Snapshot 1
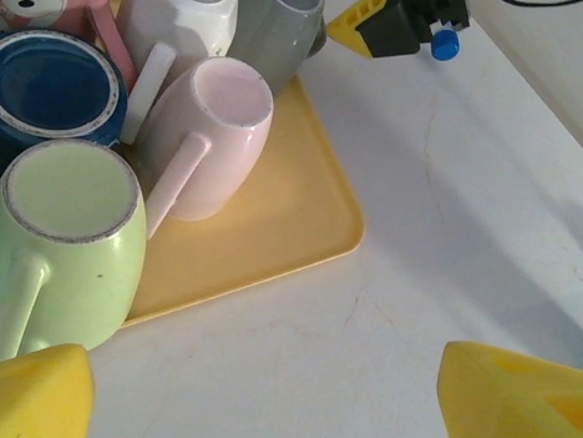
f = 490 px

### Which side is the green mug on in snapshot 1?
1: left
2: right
1

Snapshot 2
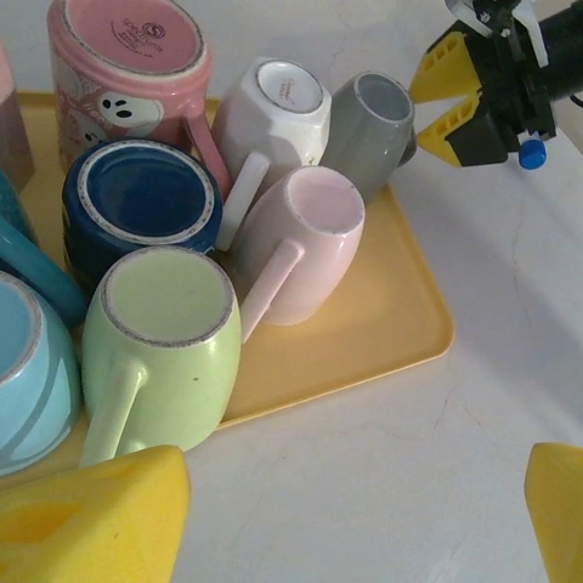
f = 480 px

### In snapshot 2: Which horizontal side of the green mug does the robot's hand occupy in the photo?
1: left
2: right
2

